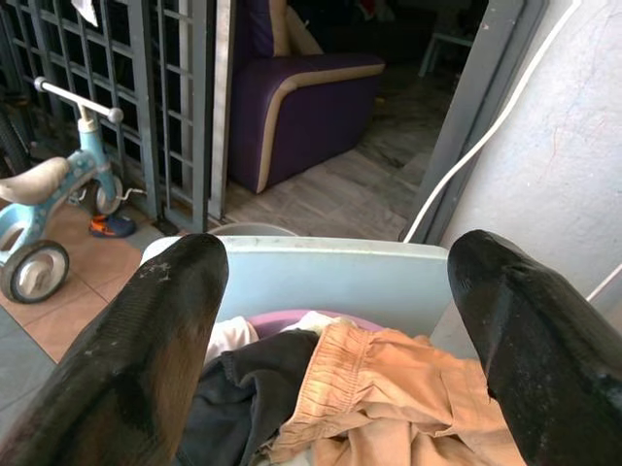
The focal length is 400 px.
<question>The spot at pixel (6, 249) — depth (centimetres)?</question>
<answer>106 centimetres.</answer>
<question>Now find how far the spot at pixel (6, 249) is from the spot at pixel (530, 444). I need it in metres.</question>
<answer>1.32 metres.</answer>
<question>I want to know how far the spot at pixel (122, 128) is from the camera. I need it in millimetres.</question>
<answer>1237 millimetres.</answer>
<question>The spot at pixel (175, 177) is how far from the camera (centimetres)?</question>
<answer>129 centimetres.</answer>
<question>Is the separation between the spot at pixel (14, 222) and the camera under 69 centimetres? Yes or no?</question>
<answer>No.</answer>
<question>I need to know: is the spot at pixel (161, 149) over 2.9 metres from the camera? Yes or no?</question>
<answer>No.</answer>
